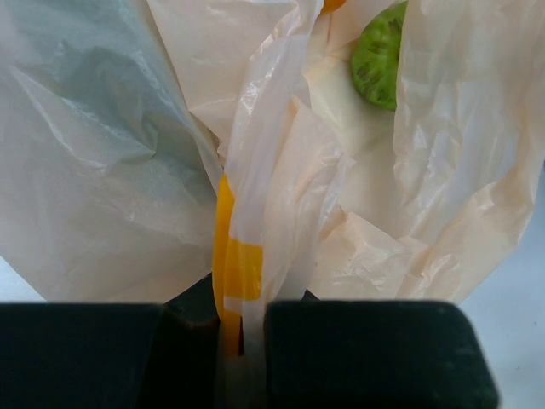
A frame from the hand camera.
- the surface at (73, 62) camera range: 18.9 cm.
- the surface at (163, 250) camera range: 19.8 cm.
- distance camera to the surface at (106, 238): 18.9 cm.
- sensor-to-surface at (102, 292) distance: 18.3 cm.
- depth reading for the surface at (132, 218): 19.3 cm.
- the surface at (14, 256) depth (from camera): 16.9 cm.
